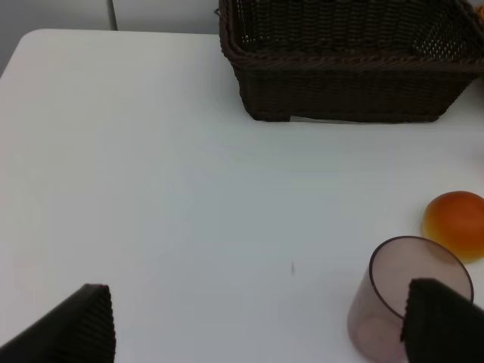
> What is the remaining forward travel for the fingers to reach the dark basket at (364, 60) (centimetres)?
~37.9 centimetres.
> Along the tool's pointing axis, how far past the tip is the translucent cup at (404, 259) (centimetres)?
~18.6 centimetres.
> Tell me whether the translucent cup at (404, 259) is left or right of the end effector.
Right.
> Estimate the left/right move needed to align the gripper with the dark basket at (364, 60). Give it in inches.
Right by 4.7 inches.
